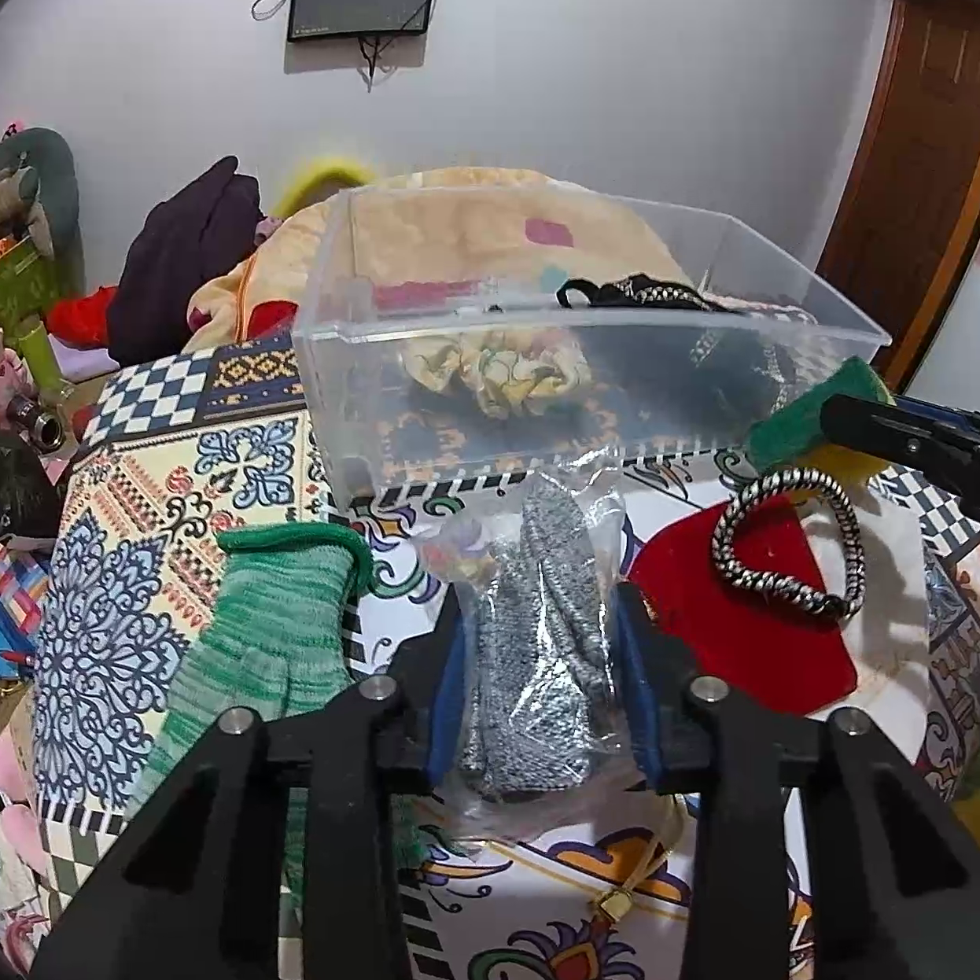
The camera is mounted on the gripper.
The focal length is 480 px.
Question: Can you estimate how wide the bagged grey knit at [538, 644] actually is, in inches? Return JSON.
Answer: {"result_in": 1.1}

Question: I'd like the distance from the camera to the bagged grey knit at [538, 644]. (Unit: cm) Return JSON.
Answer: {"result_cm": 10.3}

